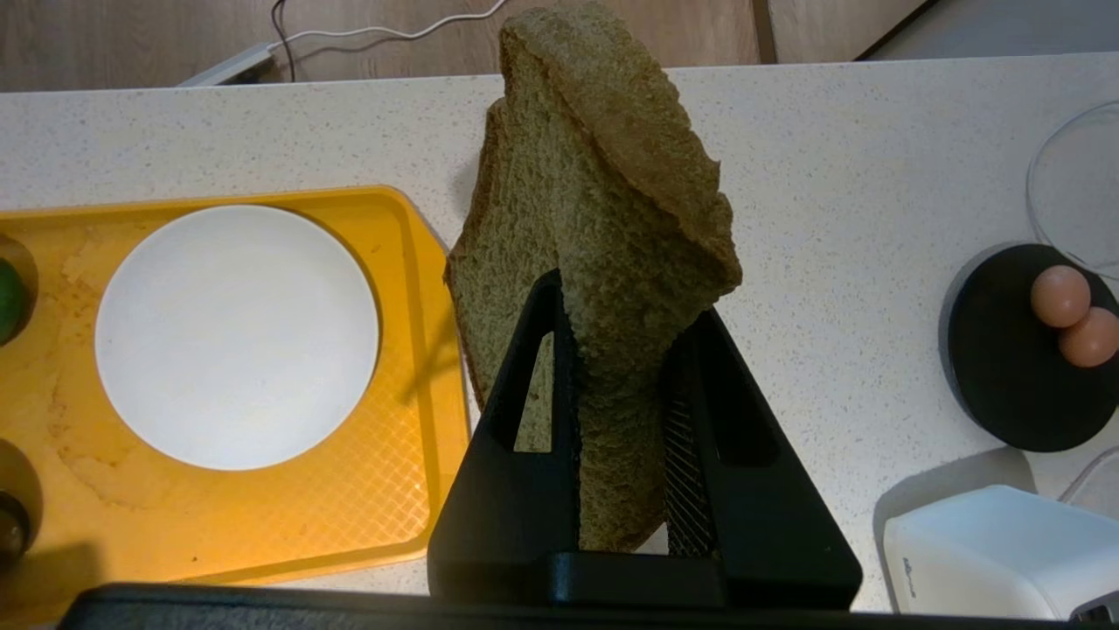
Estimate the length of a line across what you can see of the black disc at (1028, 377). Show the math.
Actual size ≈ 19.5 cm
Endpoints: (1028, 242), (1028, 451)
Size in the image = 451 − 242 = 209 px
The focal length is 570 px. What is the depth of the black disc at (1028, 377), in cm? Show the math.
Distance from the camera = focal length × actual size / size in the image = 570 × 19.5 / 209 = 53.2 cm
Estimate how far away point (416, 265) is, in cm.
44.7
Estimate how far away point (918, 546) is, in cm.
44.3
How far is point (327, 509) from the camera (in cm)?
44.2
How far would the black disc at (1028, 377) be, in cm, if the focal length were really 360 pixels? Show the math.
Distance from the camera = focal length × actual size / size in the image = 360 × 19.5 / 209 = 33.6 cm
